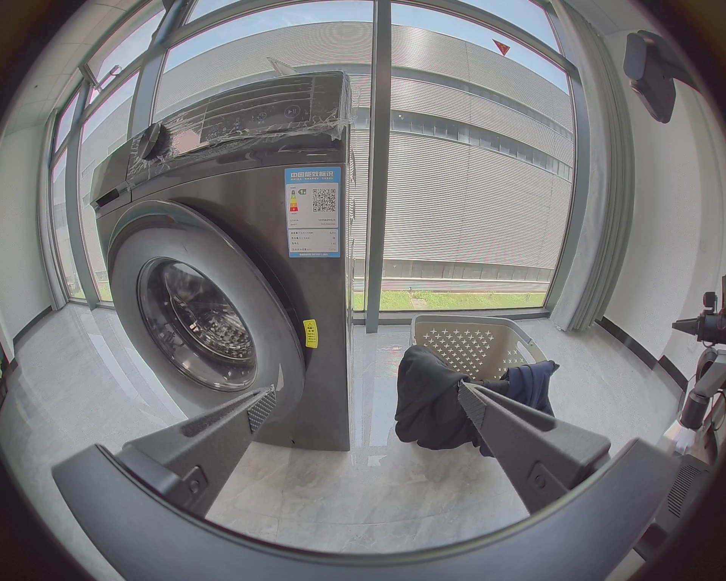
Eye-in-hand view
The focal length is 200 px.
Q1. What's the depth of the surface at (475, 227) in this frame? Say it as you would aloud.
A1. Forty inches

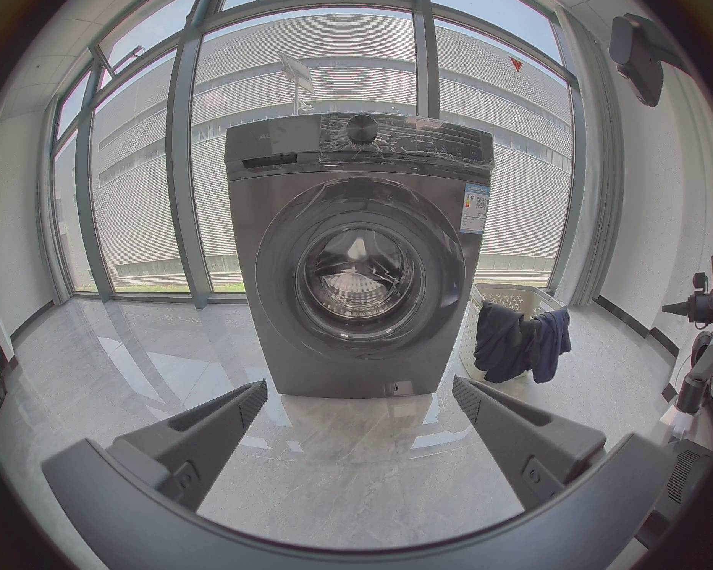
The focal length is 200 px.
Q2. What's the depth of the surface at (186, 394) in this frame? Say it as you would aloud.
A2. Twenty-four inches

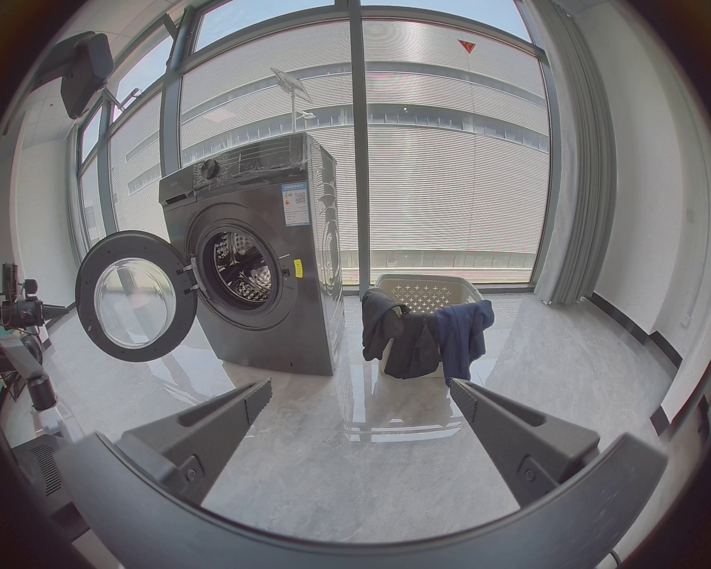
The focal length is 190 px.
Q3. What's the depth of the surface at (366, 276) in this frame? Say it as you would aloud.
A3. Forty-nine inches

